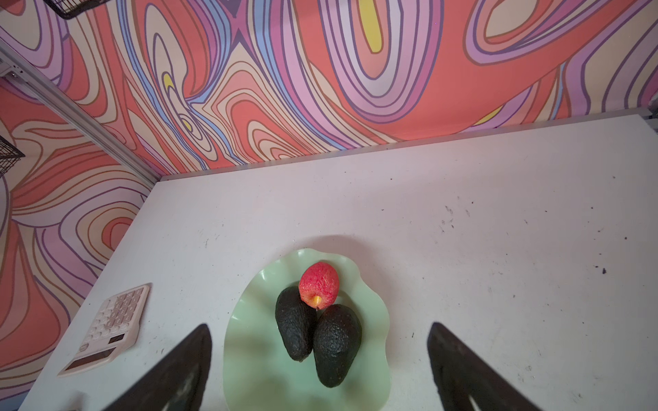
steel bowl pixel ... No steel bowl visible
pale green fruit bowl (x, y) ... (249, 359)
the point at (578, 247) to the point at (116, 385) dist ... 753 millimetres
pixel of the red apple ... (319, 284)
